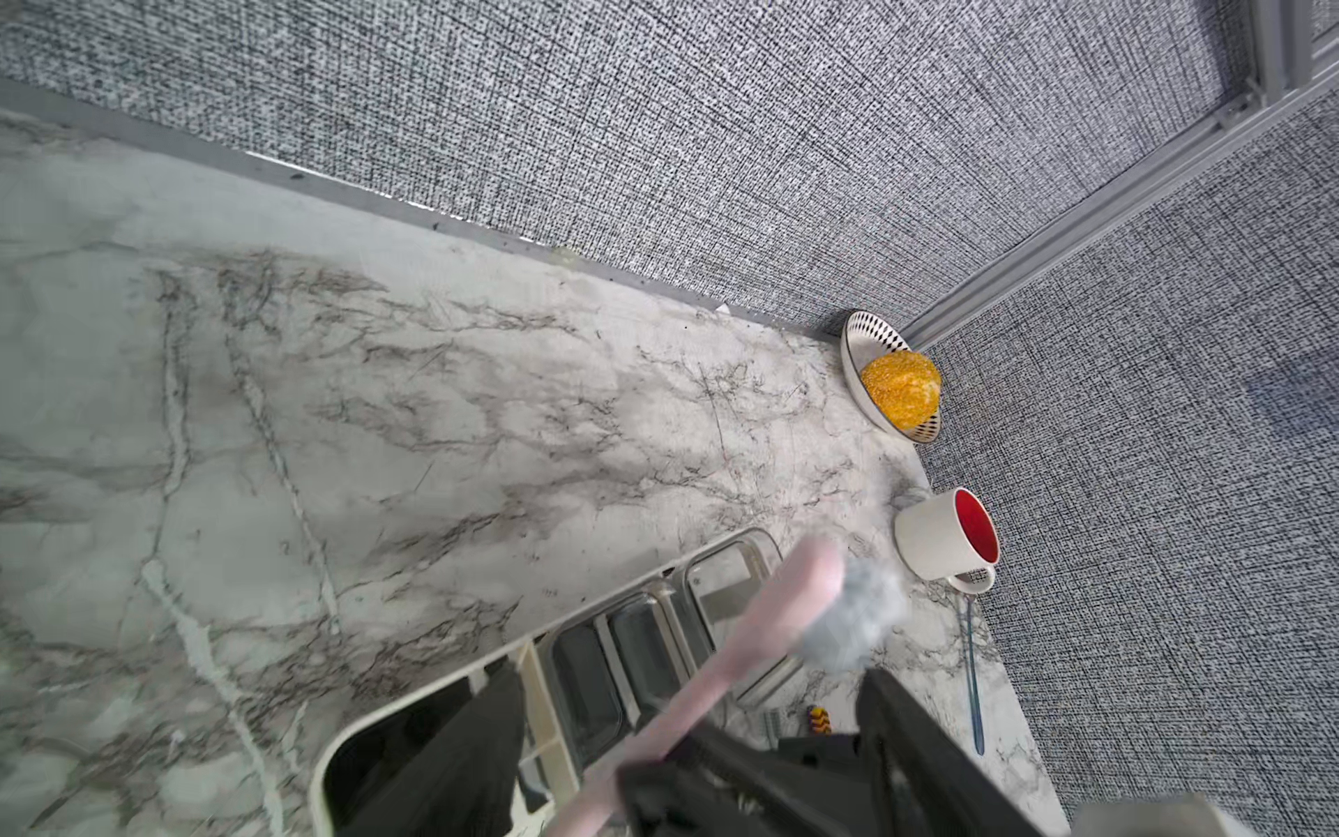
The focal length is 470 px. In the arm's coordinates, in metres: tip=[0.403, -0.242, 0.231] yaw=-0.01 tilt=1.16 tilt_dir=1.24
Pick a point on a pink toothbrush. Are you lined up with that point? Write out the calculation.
Pink toothbrush: at (797, 594)
Where the gripper would land if lowered vertically: (685, 691)
Offset right in the picture ≈ -0.008 m, ignoring height (the point only appears right of the landing spot because of the viewpoint)
Offset up in the picture ≈ 0.008 m
Picture right, in the arm's axes = (cos(yaw), sin(yaw)) = (cos(-0.01), sin(-0.01)) = (1.000, -0.010)
Picture up, in the arm's axes = (-sin(yaw), cos(yaw)) = (0.010, 1.000)
Move = offset right × picture right + offset up × picture up = -0.008 × (1.000, -0.010) + 0.008 × (0.010, 1.000) = (-0.008, 0.008) m
Target = tip + move = (0.403, -0.242) + (-0.008, 0.008) = (0.395, -0.234) m
Distance to move = √((-0.008)² + 0.008²) = 0.011 m
Lined up (within 0.02 m)? 0.011 < 0.02, so yes
